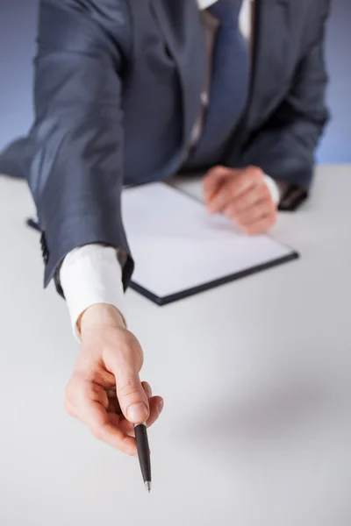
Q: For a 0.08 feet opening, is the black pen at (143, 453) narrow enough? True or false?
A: true
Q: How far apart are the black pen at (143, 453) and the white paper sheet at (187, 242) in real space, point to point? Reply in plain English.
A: I'd say 2 feet.
